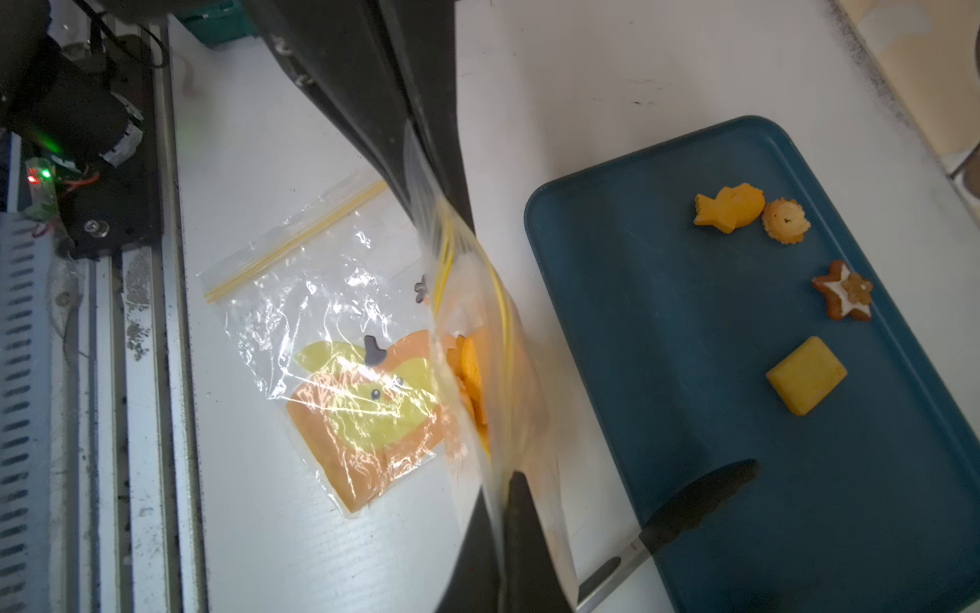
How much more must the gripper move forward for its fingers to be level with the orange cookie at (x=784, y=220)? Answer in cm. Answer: 24 cm
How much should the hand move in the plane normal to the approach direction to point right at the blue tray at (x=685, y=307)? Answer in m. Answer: Right 0.15 m, down 0.04 m
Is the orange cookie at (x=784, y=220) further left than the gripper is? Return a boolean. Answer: False
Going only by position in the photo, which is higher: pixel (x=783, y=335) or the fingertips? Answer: Pixel (x=783, y=335)
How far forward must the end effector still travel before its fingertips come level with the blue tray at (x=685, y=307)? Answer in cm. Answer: 19 cm
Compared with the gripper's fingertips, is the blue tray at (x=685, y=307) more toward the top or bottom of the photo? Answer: Top
